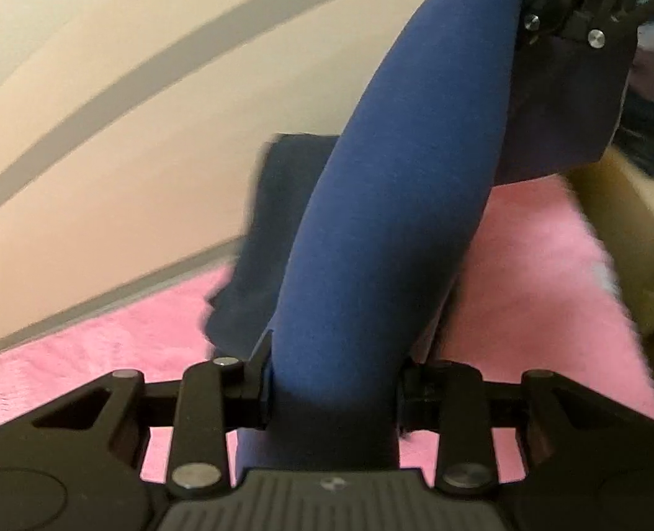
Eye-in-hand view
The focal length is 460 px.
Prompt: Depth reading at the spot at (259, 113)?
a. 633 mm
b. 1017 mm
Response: a

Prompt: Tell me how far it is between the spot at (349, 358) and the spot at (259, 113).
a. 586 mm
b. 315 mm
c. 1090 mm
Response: a

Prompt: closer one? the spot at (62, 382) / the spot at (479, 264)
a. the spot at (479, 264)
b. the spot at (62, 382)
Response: a

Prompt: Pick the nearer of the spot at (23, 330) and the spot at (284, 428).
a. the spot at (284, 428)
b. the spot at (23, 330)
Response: a

